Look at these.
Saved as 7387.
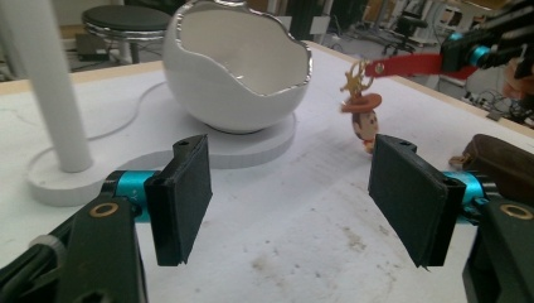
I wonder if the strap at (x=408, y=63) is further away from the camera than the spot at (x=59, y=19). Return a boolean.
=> false
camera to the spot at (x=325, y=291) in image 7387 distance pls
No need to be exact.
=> 17 cm
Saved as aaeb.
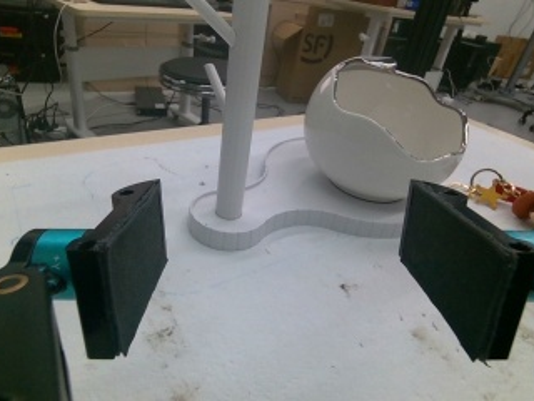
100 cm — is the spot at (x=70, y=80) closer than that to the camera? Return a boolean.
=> false
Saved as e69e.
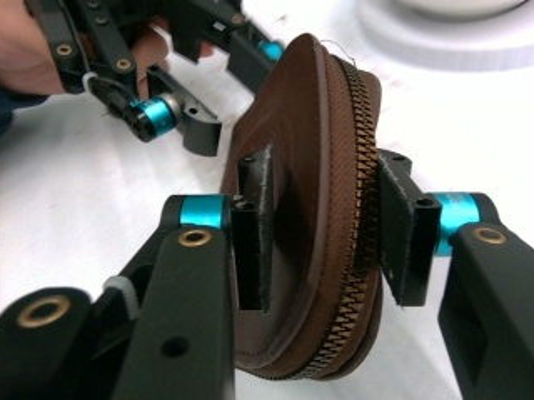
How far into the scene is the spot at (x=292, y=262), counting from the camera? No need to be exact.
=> 10 cm
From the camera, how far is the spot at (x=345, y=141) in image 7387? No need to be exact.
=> 32 cm
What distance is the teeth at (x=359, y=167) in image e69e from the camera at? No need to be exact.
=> 10 cm
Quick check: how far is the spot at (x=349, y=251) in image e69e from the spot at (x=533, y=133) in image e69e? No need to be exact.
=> 13 cm
